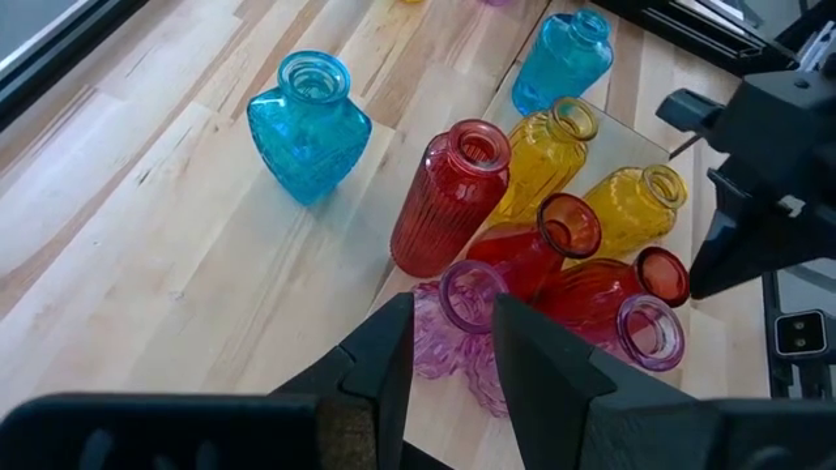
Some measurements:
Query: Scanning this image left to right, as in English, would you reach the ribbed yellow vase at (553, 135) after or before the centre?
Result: after
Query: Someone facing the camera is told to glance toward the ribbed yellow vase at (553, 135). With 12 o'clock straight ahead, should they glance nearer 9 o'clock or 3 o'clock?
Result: 9 o'clock
